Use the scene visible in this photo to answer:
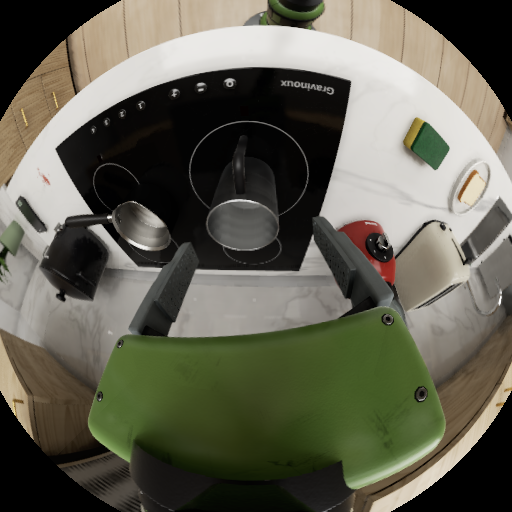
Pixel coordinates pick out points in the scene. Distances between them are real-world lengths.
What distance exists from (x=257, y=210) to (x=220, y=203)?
121mm

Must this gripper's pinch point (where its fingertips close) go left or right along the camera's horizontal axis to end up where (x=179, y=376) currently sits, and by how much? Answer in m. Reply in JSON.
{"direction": "left", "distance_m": 0.018}

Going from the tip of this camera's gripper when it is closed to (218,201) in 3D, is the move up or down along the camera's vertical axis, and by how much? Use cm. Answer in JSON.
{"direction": "up", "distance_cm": 4.9}

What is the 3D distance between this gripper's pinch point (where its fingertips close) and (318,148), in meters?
0.202

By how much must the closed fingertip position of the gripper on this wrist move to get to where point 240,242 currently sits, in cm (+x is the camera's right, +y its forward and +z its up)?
(-1.9, 11.3, 0.7)

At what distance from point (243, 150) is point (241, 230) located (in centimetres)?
13.3

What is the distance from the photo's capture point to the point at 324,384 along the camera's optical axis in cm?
3.0

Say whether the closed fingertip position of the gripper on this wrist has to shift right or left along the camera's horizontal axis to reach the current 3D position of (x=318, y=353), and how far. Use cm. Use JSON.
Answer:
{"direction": "right", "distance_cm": 1.9}

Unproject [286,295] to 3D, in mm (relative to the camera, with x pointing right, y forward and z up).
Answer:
(96, 533, -124)

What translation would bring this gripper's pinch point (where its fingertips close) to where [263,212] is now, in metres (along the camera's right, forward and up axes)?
(0.016, 0.137, 0.059)

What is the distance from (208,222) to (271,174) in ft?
0.404

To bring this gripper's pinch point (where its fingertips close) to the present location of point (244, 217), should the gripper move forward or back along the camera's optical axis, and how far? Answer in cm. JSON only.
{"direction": "forward", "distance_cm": 14.3}

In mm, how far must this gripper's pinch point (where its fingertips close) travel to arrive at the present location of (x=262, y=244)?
101

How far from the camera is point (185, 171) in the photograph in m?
0.265

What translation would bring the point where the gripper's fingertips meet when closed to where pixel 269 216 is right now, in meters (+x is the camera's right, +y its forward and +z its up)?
(0.024, 0.117, 0.048)

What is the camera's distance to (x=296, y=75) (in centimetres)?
13.3

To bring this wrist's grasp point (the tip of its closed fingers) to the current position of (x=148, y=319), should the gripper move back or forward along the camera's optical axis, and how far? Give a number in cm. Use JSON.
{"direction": "back", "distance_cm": 6.6}

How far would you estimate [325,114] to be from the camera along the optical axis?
17.6cm

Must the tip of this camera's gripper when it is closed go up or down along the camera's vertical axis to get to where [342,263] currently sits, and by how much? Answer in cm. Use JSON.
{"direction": "down", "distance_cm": 1.7}

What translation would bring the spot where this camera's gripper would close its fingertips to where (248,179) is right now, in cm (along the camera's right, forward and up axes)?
(-0.6, 5.6, 8.2)
